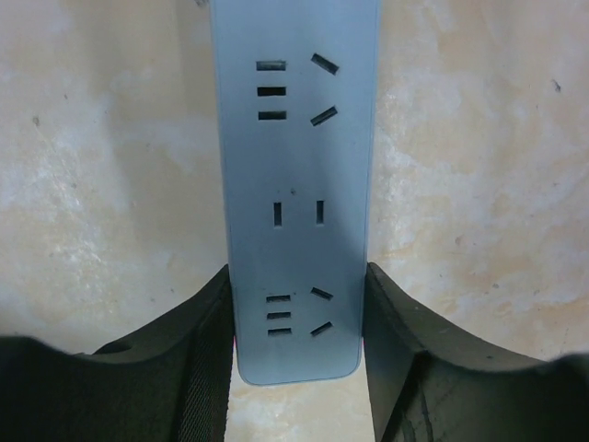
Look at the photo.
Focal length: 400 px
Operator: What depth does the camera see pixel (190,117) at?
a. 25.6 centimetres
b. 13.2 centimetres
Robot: b
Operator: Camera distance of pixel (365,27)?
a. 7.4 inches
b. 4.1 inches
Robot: b
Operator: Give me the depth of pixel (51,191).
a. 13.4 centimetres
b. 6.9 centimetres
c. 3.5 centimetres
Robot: a
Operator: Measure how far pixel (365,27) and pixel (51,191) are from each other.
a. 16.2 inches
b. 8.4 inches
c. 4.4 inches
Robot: c
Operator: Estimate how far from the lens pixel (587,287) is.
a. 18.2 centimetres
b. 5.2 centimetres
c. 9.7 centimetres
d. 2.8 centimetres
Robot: a
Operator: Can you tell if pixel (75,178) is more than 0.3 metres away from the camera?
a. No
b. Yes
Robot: a
